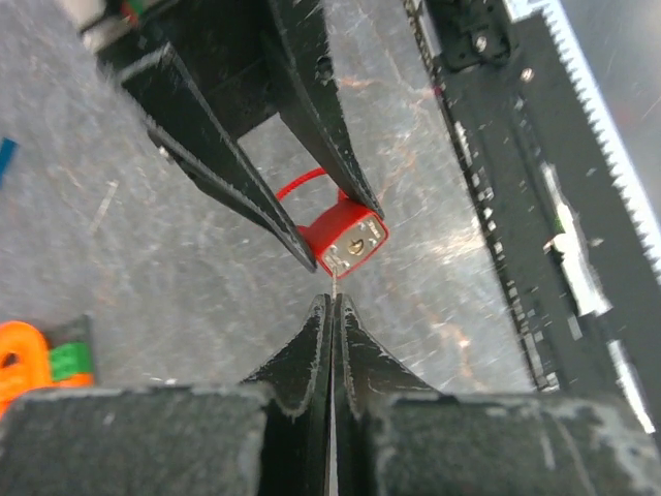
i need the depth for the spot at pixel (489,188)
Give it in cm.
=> 40.8
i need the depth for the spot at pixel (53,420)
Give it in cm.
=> 3.3
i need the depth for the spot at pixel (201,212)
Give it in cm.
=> 48.3
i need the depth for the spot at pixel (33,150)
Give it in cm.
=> 56.8
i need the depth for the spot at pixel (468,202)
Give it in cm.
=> 41.0
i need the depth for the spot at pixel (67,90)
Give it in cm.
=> 57.6
